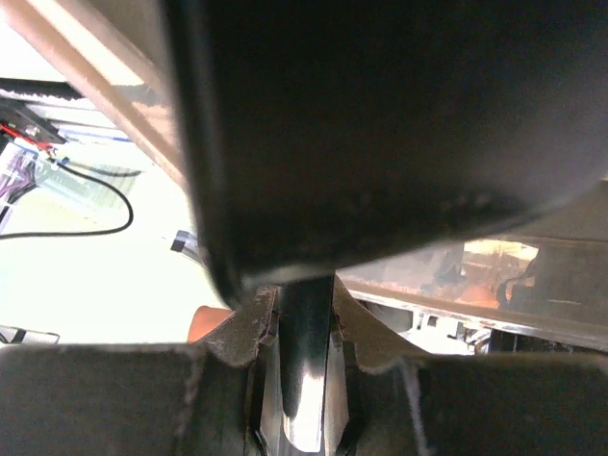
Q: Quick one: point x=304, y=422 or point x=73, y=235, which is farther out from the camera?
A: point x=73, y=235
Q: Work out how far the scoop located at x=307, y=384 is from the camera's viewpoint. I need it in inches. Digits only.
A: 4.1
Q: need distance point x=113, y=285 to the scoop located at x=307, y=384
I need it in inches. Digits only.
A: 39.5
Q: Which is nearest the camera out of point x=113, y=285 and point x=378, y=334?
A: point x=378, y=334
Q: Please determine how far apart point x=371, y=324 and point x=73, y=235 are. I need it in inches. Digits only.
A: 38.2
